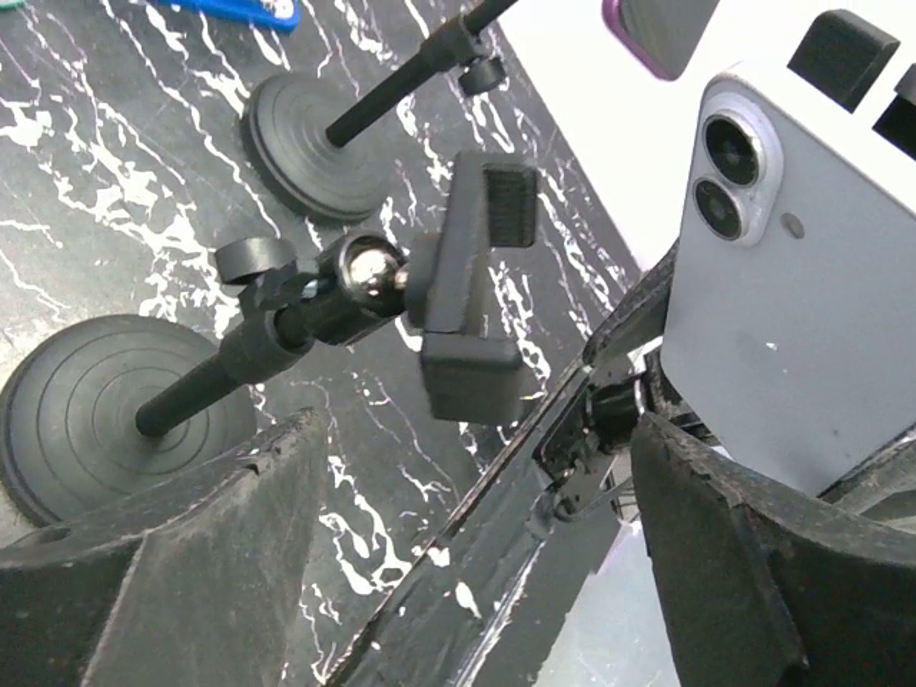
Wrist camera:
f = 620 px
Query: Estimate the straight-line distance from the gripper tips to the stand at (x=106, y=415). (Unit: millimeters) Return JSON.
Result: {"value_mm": 219}
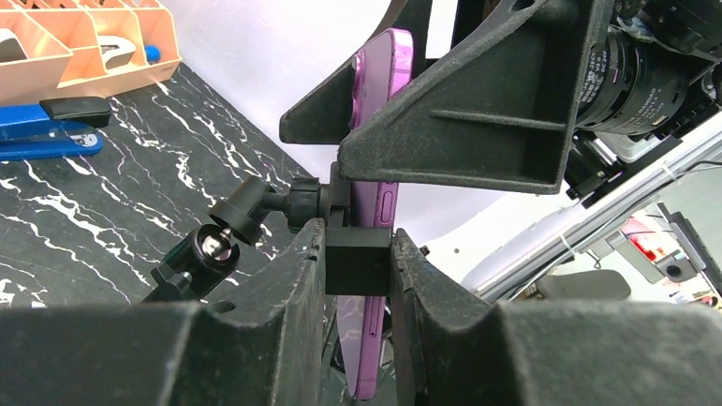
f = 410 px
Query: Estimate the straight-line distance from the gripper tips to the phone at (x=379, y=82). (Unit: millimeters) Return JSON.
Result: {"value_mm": 55}
